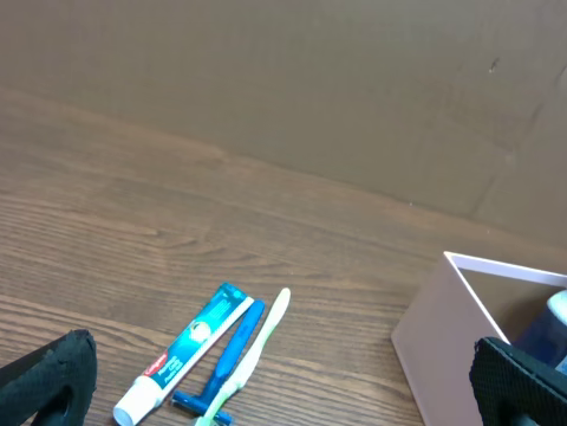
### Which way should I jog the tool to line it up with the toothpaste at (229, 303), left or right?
Left

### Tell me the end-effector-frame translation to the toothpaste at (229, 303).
Left 4.7 cm, down 13.3 cm and forward 18.1 cm

